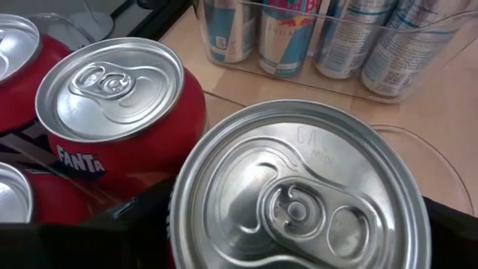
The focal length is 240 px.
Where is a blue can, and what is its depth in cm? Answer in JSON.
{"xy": [287, 25], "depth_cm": 21.3}
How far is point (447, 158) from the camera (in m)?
0.22
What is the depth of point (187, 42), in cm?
29.8
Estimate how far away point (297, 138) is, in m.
0.08
